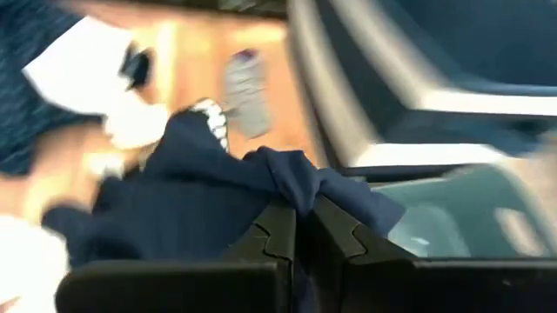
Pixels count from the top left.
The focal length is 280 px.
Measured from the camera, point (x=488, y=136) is 10.2 inches away.
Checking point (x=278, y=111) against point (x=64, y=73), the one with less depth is point (x=64, y=73).
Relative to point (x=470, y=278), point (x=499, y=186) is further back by 13.7 inches.
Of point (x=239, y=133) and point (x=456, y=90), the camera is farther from point (x=239, y=133).
